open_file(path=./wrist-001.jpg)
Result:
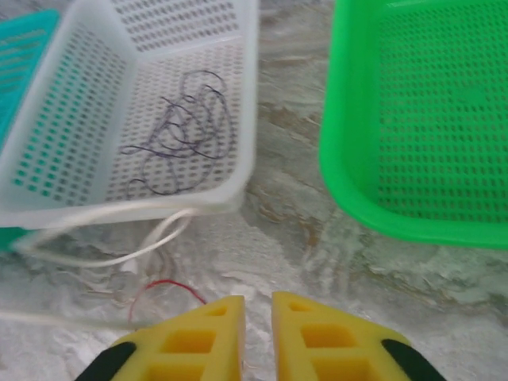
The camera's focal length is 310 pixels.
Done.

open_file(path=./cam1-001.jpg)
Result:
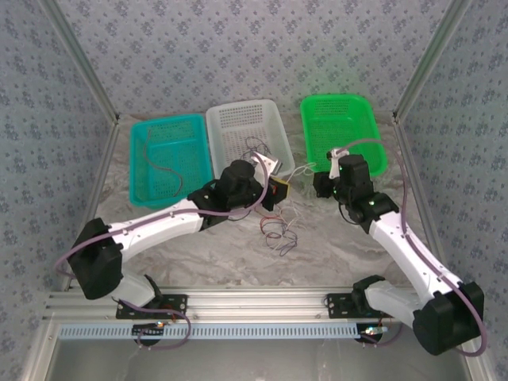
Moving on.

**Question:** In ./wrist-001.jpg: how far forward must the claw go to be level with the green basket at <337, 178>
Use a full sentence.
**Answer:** The remaining forward travel before the fingers are even with the green basket at <337, 178> is 12.6 centimetres.

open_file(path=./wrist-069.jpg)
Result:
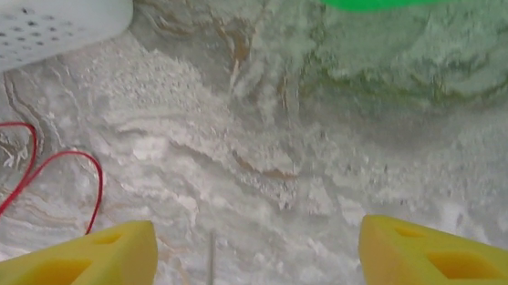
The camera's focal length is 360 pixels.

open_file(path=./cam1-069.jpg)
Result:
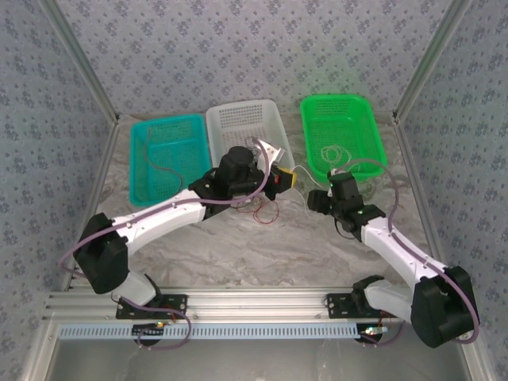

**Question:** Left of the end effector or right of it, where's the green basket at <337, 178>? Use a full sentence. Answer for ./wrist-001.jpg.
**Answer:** To line up with the green basket at <337, 178>, the gripper must shift right.

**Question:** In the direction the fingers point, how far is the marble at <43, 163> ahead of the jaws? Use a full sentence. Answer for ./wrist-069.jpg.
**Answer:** The gripper's remaining advance to be level with the marble at <43, 163> is 12.2 centimetres.

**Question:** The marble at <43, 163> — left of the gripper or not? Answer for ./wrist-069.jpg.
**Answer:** Yes.

